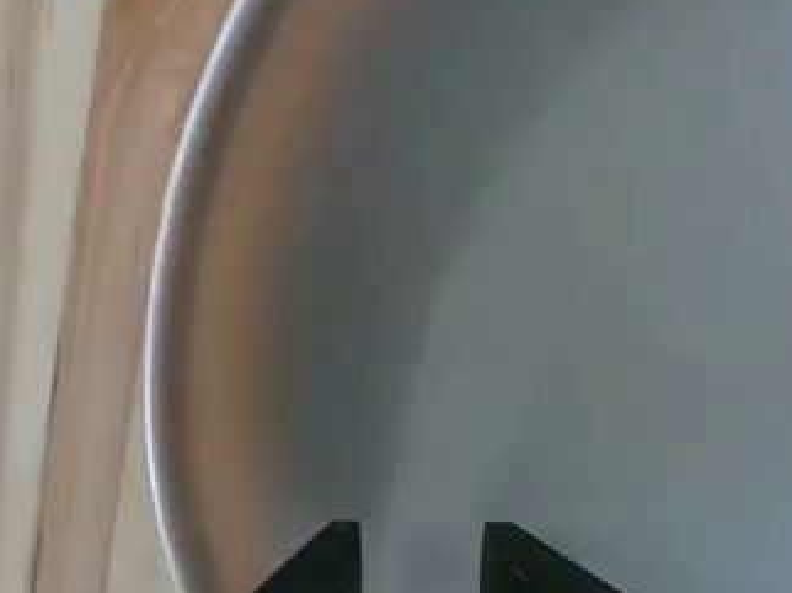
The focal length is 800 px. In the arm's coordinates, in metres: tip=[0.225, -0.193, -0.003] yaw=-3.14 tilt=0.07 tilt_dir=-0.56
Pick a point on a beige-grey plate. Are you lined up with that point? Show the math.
Beige-grey plate: at (650, 269)
Going straight down, the gripper lands at: (428, 519)
Gap right in the image ≈ 0.029 m
Gap up in the image ≈ 0.038 m
Image right, in the arm's axes = (cos(yaw), sin(yaw)) = (cos(-3.14), sin(-3.14)) = (-1.000, -0.002)
Image up, in the arm's axes = (-sin(yaw), cos(yaw)) = (0.002, -1.000)
Move = gap right × image right + gap up × image up = 0.029 × (-1.000, -0.002) + 0.038 × (0.002, -1.000) = (-0.029, -0.038) m
Target = tip + move = (0.225, -0.193) + (-0.029, -0.038) = (0.196, -0.231) m
Distance to move = √((-0.029)² + (-0.038)²) = 0.048 m
Lined up (within 0.02 m)? 0.048 ≥ 0.02, so no
